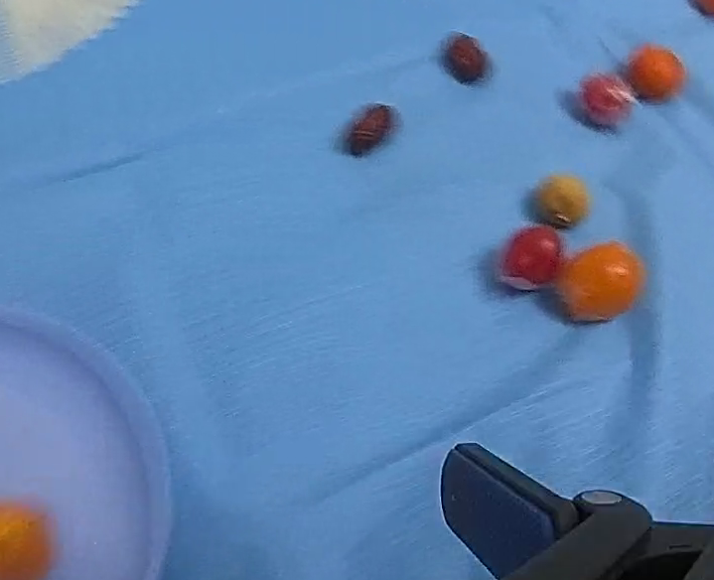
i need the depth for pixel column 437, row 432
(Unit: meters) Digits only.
0.304
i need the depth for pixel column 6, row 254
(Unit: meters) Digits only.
0.354
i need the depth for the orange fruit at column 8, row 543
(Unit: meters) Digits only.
0.236
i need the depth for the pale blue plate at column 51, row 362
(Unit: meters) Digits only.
0.297
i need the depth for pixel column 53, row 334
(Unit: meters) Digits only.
0.298
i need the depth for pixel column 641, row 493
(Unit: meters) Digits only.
0.288
